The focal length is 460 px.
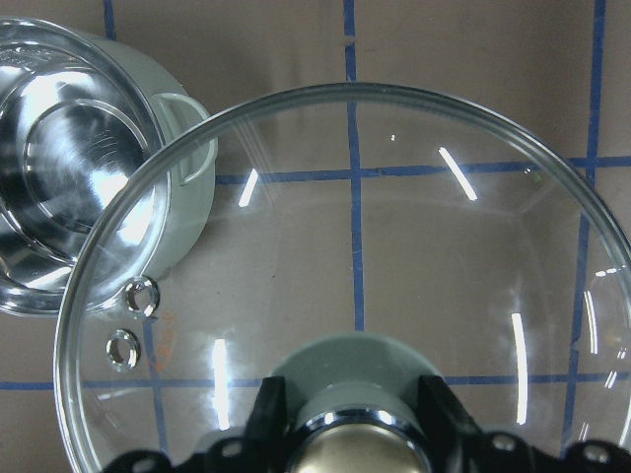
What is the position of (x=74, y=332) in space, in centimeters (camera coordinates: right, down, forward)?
(-10.2, 4.0, 19.2)

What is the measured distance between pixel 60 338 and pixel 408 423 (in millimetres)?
148

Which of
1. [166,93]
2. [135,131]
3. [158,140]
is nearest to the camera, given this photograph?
[158,140]

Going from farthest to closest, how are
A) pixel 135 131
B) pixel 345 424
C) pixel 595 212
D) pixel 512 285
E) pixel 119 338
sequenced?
pixel 512 285, pixel 135 131, pixel 119 338, pixel 595 212, pixel 345 424

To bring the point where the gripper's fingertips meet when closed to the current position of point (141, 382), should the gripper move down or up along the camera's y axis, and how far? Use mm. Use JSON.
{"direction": "down", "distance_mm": 86}

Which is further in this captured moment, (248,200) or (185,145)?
(248,200)

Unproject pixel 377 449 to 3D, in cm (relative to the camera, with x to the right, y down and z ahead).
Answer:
(1.6, 5.6, 12.1)

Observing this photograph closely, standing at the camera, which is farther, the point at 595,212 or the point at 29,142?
the point at 29,142

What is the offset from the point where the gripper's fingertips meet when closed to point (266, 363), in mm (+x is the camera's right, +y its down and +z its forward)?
(-66, 78, 332)

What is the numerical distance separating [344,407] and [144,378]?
1.253 feet

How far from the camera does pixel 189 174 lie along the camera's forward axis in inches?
14.82

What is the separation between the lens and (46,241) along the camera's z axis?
467 mm

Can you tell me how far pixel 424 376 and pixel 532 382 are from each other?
42.7 cm

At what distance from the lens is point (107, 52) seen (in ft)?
1.14

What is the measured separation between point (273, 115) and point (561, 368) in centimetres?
46.2

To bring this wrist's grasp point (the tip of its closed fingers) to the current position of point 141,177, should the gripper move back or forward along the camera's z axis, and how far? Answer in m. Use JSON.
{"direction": "forward", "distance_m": 0.026}

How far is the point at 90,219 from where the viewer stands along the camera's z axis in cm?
46.7

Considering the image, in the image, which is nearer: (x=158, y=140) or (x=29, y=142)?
(x=158, y=140)

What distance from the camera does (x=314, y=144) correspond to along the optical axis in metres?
0.47

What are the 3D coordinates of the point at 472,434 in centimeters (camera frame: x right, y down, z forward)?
(3.9, 5.0, 11.5)

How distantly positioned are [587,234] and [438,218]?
0.15 metres

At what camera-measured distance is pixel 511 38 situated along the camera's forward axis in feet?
1.45

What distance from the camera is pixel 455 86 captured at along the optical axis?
1.487ft

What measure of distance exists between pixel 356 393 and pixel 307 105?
113 mm

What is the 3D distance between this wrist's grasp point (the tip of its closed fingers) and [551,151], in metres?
0.12

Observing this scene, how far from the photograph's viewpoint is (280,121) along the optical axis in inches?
18.41

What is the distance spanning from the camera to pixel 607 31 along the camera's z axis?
434 mm
